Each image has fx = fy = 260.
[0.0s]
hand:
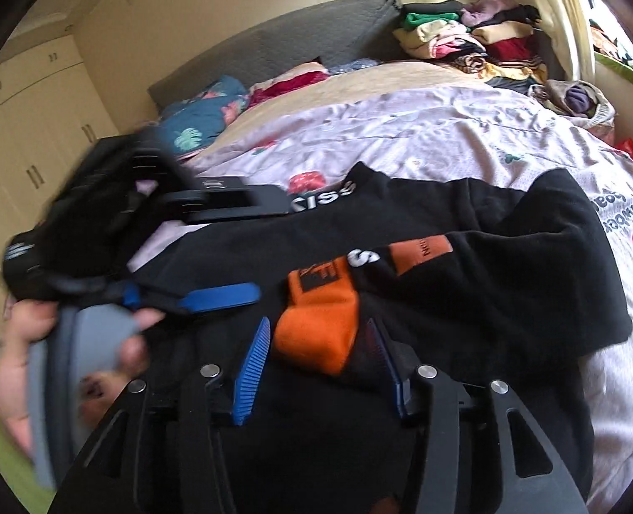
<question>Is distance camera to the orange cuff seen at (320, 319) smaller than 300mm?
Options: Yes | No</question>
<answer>Yes</answer>
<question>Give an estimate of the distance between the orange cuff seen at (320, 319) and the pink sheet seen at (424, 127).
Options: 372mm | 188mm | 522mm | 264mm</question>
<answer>372mm</answer>
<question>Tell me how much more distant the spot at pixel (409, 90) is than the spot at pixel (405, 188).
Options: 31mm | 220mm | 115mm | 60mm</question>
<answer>220mm</answer>
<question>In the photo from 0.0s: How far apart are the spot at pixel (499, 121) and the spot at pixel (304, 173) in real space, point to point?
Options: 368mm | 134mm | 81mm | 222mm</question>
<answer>368mm</answer>
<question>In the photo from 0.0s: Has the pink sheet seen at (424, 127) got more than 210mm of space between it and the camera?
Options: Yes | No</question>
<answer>Yes</answer>
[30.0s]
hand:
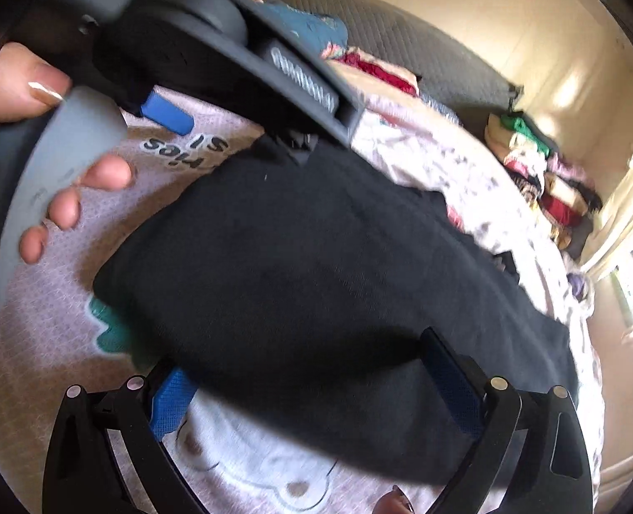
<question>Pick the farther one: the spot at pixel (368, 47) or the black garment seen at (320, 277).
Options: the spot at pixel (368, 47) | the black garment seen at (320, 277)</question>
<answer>the spot at pixel (368, 47)</answer>
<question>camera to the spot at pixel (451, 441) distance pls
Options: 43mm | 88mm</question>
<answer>88mm</answer>
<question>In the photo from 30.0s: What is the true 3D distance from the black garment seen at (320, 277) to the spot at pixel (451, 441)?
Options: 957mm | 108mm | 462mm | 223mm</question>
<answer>108mm</answer>
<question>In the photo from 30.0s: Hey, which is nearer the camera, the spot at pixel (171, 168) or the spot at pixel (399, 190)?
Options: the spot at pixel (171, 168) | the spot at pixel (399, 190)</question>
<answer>the spot at pixel (171, 168)</answer>
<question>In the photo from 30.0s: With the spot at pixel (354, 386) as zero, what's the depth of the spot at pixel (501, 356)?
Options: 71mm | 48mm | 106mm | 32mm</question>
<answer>32mm</answer>
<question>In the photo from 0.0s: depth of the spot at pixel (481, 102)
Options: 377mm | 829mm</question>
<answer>377mm</answer>
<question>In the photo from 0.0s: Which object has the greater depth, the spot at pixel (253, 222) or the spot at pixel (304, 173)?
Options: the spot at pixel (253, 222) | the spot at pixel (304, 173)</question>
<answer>the spot at pixel (304, 173)</answer>
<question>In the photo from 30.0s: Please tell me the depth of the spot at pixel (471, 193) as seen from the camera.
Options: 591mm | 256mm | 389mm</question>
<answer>389mm</answer>
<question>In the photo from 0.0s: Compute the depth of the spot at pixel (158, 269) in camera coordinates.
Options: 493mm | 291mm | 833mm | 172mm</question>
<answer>291mm</answer>
